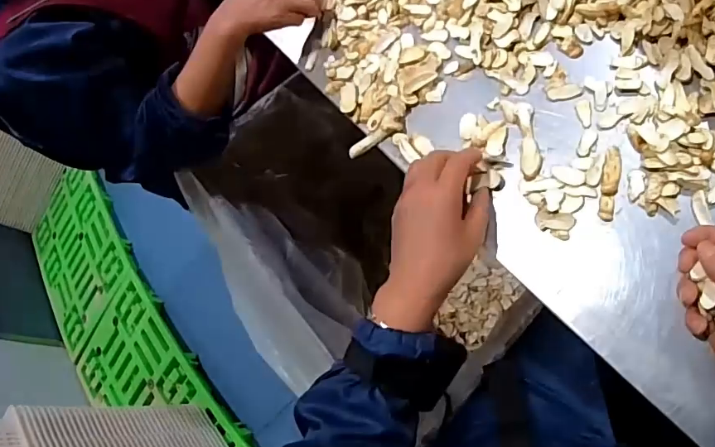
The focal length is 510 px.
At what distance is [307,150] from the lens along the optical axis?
2.862ft

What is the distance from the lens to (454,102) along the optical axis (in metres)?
0.51

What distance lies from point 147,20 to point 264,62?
202mm

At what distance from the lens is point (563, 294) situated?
41.8cm

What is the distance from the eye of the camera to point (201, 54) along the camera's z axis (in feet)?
1.89

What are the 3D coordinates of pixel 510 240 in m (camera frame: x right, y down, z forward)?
(0.139, 0.017, 0.453)

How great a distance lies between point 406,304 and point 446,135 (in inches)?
7.42

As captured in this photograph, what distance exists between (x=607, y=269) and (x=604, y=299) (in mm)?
27

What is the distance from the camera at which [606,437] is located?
1.374ft

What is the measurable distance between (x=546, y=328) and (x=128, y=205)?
1968mm

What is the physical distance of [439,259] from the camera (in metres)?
0.41

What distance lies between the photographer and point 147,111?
593 millimetres

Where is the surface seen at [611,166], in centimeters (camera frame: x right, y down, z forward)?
(22.8, -4.9, 41.6)

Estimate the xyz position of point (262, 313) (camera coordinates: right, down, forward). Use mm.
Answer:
(-145, 137, 751)

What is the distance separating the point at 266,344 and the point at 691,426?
0.62 meters

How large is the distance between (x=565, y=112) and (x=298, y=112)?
0.48m

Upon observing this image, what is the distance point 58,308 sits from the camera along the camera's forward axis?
2099 mm

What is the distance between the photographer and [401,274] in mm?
425
